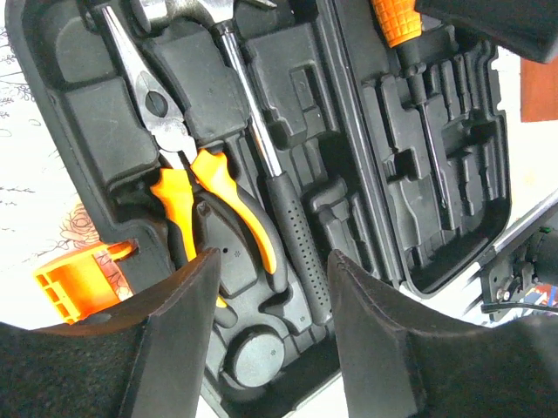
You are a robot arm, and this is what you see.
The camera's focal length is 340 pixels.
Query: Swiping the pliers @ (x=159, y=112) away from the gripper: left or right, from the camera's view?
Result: left
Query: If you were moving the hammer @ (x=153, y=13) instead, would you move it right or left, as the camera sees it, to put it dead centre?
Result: right
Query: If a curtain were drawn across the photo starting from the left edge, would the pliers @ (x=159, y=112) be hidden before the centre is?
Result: yes
